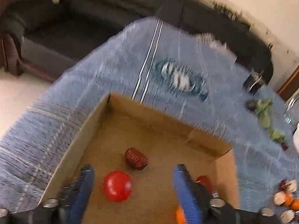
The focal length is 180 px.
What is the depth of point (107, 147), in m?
0.219
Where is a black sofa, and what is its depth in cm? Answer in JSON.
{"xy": [106, 13], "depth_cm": 115.8}
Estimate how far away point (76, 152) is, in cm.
17.7
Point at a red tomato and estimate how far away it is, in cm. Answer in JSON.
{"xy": [117, 185], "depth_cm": 16.5}
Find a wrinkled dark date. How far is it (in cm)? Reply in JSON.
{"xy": [136, 158], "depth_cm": 20.6}
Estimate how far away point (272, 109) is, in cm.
50.3
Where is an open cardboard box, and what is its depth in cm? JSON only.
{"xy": [83, 135], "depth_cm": 18.7}
